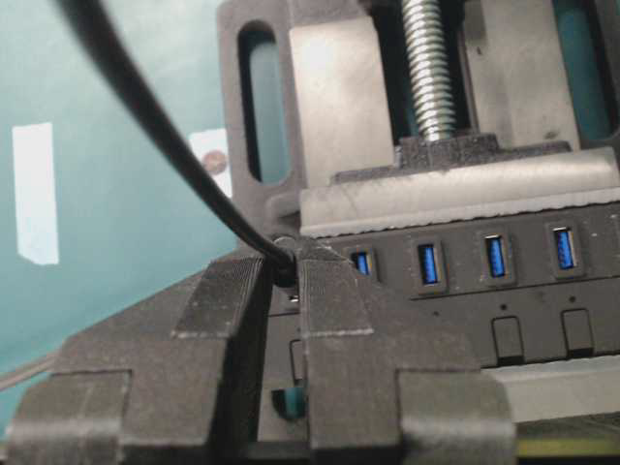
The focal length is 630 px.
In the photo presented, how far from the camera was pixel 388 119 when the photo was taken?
0.229 meters

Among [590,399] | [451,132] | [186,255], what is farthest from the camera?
[186,255]

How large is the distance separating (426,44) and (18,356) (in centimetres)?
20.3

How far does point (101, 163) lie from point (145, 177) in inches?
0.82

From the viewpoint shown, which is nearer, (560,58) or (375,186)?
(375,186)

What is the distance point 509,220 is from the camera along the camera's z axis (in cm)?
19.5

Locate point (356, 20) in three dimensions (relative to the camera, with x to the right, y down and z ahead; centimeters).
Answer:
(1.8, -8.2, 23.5)

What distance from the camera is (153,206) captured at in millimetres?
263

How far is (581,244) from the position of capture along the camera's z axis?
0.627ft

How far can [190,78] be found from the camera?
26.9 cm

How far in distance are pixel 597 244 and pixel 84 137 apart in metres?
0.205

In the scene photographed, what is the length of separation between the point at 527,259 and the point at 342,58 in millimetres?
100

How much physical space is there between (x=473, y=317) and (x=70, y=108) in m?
0.191

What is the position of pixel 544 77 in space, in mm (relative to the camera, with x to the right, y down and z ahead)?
(86, -59, 226)

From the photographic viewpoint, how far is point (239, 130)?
0.840ft

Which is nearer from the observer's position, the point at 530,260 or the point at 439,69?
the point at 530,260

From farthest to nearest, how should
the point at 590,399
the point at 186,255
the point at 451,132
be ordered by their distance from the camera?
1. the point at 186,255
2. the point at 451,132
3. the point at 590,399

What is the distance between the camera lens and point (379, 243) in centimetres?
19.7

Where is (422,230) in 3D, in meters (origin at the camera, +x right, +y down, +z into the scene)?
(0.036, -0.003, 0.197)

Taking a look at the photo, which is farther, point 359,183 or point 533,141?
point 533,141

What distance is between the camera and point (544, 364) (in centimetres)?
18.7

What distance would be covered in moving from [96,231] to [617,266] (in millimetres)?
197

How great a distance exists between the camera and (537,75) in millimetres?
227
